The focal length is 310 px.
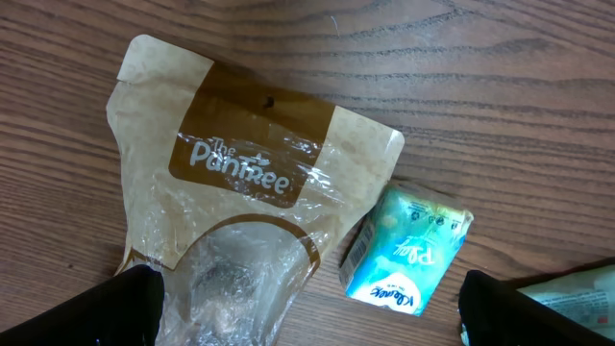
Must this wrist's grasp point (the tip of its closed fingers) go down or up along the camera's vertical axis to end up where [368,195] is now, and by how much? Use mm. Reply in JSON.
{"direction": "up", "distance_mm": 21}

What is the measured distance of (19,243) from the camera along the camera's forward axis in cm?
20.8

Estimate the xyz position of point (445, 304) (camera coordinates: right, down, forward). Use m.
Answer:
(0.099, 0.094, 0.223)

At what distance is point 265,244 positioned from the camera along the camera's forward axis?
18.3 cm

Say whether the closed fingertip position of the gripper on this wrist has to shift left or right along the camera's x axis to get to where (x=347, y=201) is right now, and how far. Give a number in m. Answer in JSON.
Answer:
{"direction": "right", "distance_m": 0.023}

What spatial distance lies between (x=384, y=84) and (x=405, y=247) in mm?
92

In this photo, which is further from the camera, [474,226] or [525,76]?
[474,226]

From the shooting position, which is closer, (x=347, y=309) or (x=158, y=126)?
(x=158, y=126)

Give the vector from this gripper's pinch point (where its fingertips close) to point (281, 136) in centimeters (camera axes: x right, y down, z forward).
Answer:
(-1.3, -5.3, 6.6)

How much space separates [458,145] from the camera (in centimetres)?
18.5

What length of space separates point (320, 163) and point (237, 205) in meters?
0.051

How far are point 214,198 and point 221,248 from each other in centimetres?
3.1

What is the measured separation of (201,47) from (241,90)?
3.4cm

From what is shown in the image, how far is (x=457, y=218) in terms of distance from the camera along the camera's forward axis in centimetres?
17.1

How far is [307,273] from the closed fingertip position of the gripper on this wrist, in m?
0.099

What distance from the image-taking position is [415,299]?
18.9 centimetres

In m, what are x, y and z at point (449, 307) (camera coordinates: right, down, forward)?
(0.102, 0.096, 0.224)

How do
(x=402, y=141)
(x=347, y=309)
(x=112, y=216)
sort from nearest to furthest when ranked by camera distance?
(x=402, y=141) → (x=112, y=216) → (x=347, y=309)

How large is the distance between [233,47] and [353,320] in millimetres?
200

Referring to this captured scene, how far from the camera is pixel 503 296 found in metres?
0.076

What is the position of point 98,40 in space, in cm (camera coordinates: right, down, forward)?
(-11.3, -7.2, 16.7)

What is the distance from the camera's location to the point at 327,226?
0.602 ft

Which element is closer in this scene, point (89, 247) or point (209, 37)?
point (209, 37)

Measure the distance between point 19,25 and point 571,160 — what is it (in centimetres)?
32.2

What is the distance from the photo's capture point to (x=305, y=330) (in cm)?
23.2

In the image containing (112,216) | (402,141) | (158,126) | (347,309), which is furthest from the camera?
(347,309)

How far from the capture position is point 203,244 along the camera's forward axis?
0.574 feet
